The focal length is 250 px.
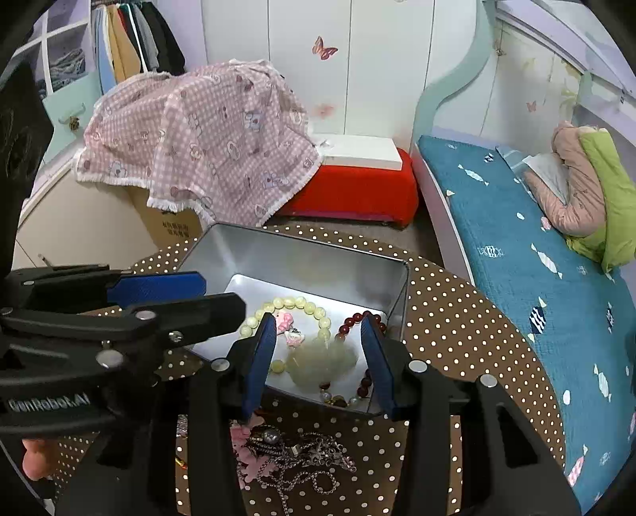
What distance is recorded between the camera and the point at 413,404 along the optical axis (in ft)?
0.206

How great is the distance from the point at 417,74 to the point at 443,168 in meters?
0.534

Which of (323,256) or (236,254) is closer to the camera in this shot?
(323,256)

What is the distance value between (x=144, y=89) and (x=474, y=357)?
1.256 meters

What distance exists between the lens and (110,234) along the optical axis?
2.317ft

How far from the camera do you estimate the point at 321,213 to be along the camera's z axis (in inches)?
47.79

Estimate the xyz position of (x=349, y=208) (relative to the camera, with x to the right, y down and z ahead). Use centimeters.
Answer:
(15.7, -24.2, 117.7)

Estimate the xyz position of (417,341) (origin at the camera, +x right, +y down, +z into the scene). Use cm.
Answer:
(8.0, 6.6, 17.7)

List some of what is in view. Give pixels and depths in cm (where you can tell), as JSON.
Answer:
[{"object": "dark red bead bracelet", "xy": [350, 324]}, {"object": "pale jade pendant", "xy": [322, 359], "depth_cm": 16.5}, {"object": "brown white-dotted cloth", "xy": [457, 318], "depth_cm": 18.7}, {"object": "red stool", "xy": [350, 195], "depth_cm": 111.6}, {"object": "pale green bead bracelet", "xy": [294, 304]}, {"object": "pink charm", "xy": [290, 335], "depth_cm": 17.5}]

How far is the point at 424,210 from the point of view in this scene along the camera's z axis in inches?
52.44

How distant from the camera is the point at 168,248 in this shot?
0.249 metres

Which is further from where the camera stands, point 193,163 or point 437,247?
point 437,247

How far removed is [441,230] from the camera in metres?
0.822

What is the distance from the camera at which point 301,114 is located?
0.954m

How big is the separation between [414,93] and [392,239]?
2.626ft

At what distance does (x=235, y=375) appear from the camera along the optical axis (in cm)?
7.3

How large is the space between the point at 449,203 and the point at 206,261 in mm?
851
